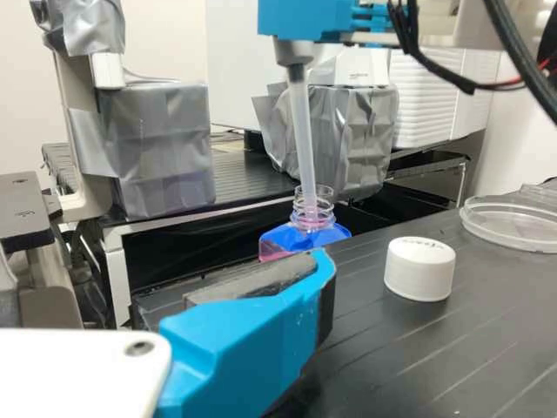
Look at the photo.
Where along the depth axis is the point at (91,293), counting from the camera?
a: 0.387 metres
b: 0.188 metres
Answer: a: 0.387 metres
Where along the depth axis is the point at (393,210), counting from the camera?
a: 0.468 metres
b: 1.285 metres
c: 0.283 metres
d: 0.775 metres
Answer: d: 0.775 metres
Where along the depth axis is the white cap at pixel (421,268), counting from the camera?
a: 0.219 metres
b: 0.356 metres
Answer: a: 0.219 metres
